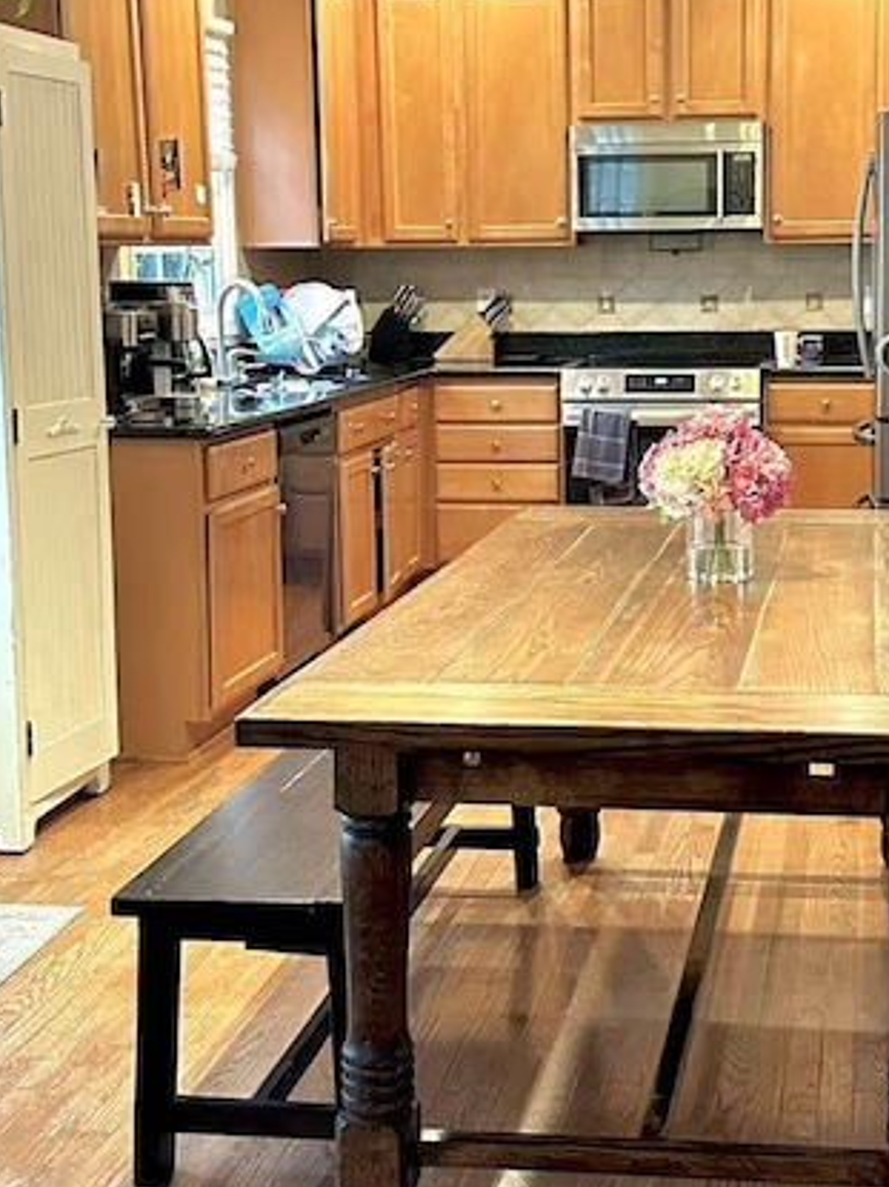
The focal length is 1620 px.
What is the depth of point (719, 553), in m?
2.72
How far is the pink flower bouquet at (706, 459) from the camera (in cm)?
262.1
